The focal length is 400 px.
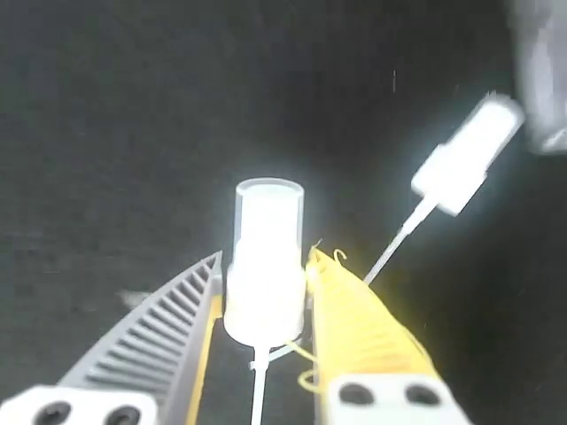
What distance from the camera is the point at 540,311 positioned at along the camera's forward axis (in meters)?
0.19

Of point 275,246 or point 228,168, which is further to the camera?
point 228,168

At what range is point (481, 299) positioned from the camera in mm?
191

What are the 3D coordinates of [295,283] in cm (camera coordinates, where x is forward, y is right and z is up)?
(12.0, 0.7, -2.3)

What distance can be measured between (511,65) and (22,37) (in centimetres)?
18.8

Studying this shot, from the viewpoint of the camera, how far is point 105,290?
187mm

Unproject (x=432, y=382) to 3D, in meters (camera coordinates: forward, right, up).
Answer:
(0.077, 0.031, -0.033)

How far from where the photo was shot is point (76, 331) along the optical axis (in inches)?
7.60

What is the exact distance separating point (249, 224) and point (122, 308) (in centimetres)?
10.5

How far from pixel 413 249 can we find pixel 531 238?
0.05 m

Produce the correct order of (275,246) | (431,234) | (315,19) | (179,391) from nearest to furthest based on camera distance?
(179,391) < (275,246) < (315,19) < (431,234)

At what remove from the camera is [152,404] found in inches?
2.80

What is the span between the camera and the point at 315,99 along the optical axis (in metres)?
0.16

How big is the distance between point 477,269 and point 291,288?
11.1cm

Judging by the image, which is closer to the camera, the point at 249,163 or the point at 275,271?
the point at 275,271

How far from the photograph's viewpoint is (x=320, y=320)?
0.10 meters

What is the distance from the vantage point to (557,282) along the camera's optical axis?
189 millimetres

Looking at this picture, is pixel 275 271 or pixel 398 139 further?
pixel 398 139

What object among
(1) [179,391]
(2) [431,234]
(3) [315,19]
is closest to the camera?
(1) [179,391]

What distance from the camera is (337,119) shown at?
0.535 ft

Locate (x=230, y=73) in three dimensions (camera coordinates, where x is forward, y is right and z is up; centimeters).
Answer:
(15.7, -1.6, 5.2)

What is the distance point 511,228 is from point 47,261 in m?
0.21

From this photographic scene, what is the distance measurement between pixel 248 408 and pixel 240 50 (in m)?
0.17
